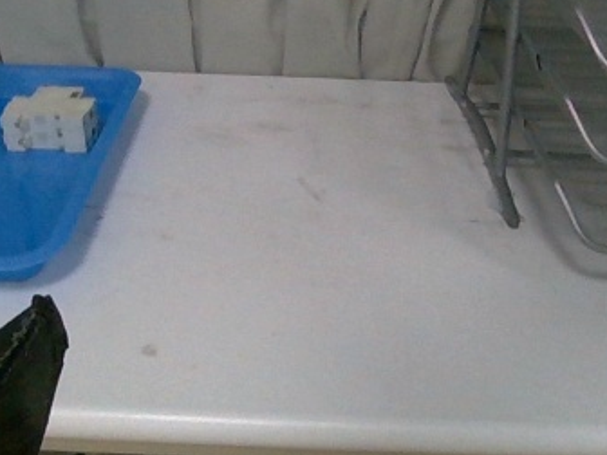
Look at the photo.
the spot at (448, 13) vs the spot at (501, 215) nearer camera: the spot at (501, 215)
spatial distance the spot at (257, 210) to the spot at (93, 0): 32.4 cm
the spot at (118, 56) / the spot at (501, 215) distance: 43.6 cm
closest between the spot at (257, 210) and the spot at (118, 56): the spot at (257, 210)
line length the spot at (448, 13) to the spot at (232, 405): 46.8 cm
